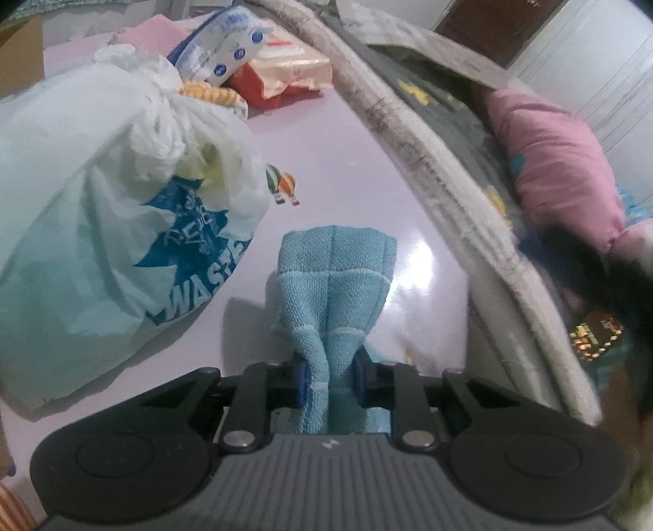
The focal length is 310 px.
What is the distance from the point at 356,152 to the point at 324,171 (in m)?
0.06

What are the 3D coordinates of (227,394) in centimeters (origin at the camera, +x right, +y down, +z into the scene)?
(-3.3, 3.7, 9.0)

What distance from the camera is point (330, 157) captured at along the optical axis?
29.3cm

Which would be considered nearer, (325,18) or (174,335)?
(174,335)

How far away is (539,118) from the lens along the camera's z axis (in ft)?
1.28

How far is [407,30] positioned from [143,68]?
2.193ft

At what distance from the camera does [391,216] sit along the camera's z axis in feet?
0.94

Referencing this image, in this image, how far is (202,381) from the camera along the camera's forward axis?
86mm

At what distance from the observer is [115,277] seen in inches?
4.03

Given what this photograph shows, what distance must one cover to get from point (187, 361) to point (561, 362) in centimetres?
36.6

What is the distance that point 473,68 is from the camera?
0.56m

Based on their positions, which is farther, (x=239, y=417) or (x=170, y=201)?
(x=170, y=201)

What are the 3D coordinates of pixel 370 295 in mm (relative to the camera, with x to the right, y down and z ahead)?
(17, 7, 129)

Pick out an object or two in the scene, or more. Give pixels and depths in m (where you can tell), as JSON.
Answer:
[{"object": "striped yellow cloth", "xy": [212, 96]}, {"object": "pink pillow", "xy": [559, 163], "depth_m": 0.341}, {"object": "light blue woven cloth", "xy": [339, 262], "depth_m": 0.129}, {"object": "knotted white plastic bag", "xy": [102, 229], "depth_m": 0.098}, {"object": "lilac table", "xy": [347, 155], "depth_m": 0.303}, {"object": "blue-and-white pack", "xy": [223, 53], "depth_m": 0.227}]

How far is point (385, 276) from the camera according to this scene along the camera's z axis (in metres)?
0.13

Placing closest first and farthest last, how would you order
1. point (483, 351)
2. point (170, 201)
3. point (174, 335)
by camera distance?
point (170, 201) → point (174, 335) → point (483, 351)

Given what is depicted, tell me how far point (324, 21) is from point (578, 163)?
45.8 cm

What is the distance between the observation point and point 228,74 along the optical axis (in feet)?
0.81
